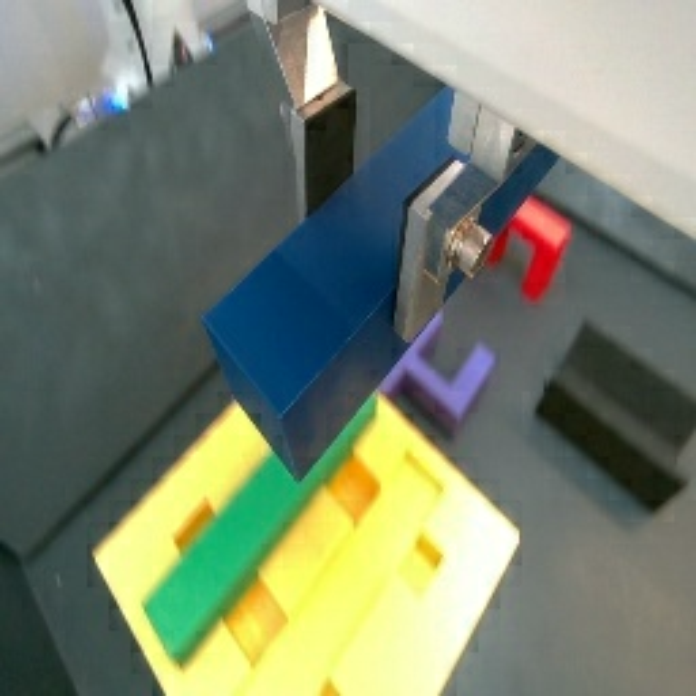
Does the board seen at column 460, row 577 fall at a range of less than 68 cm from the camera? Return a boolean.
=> True
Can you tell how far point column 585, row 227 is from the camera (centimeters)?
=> 54.8 cm
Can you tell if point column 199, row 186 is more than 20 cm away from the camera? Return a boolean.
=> True
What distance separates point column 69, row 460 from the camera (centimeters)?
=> 38.4 cm
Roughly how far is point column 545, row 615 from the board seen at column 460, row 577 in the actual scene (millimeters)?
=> 95 mm
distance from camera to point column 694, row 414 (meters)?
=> 0.391 m
